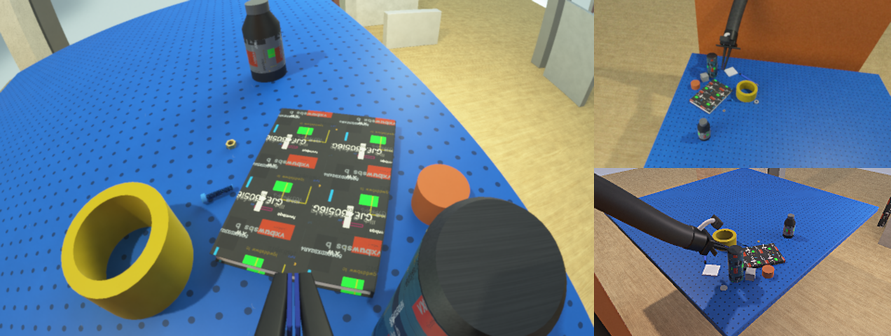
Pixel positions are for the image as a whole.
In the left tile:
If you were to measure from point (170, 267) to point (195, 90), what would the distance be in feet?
0.935

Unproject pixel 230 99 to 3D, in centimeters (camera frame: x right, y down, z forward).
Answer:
(-8.6, -8.9, 37.8)

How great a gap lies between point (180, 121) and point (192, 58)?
0.615 feet

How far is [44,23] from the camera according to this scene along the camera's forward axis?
1185 millimetres

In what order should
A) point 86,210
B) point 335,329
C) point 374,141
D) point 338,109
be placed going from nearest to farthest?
point 335,329 → point 86,210 → point 374,141 → point 338,109

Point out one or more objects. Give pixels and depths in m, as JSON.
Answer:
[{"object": "book", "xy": [314, 202], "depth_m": 0.239}, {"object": "bottle", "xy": [263, 42], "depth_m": 0.352}, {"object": "nut", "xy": [231, 142], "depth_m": 0.317}, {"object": "can", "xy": [479, 276], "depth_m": 0.068}, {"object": "cylinder", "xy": [438, 191], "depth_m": 0.215}, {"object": "bolt", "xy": [214, 194], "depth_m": 0.265}]

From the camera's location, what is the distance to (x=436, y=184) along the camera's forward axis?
0.220 meters

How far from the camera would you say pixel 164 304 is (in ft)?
0.647

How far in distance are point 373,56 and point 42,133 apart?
0.578 m

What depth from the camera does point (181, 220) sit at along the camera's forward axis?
256 mm

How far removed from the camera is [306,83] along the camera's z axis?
0.383 metres

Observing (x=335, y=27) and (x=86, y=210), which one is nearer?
(x=86, y=210)

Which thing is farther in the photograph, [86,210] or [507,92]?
[507,92]

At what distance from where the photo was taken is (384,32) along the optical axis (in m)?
2.011

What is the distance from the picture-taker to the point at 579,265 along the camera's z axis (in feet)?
2.718

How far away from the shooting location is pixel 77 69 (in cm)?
58.5

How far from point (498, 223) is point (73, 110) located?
0.600 meters

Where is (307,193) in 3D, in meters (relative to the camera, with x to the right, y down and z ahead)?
(0.009, 0.021, 0.245)
